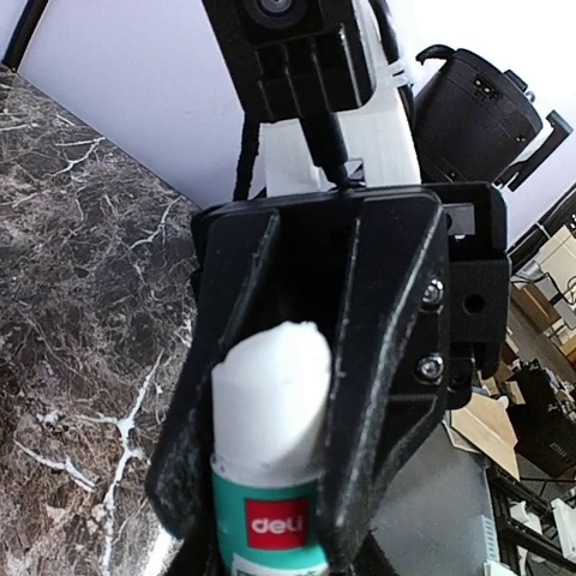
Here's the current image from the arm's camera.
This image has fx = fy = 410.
Q: Longest visible extent of the small white cap at (273, 378)?
A: About 24 millimeters
Q: how wide the small white cap at (273, 378) is?
A: About 17 millimeters
Q: How far is the small white cap at (273, 378) from me, looking through this camera?
A: About 58 millimeters
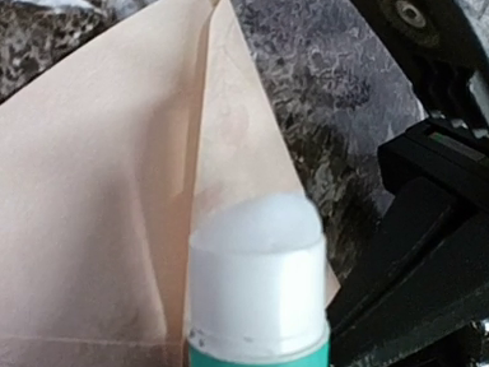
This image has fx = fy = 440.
Q: How far is the Deli glue stick at (257, 323) from me, looking through this camera?
A: About 57 millimeters
